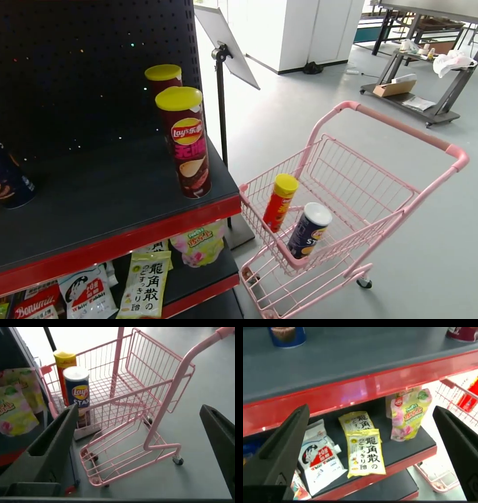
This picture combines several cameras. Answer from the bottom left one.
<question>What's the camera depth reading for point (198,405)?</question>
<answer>1.48 m</answer>
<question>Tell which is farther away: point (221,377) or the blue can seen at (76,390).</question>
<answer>Point (221,377)</answer>
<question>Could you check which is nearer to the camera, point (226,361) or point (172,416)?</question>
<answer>Point (172,416)</answer>
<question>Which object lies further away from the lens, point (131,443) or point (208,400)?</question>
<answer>Point (208,400)</answer>
